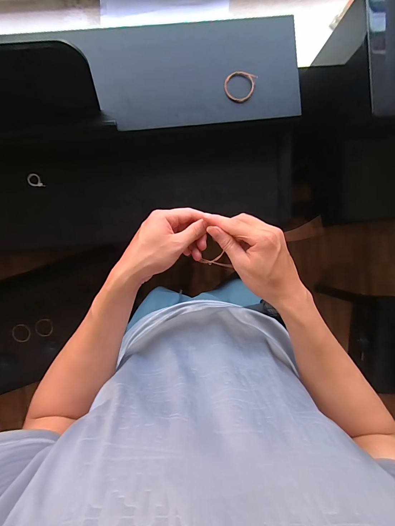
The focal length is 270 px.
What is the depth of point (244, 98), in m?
0.54
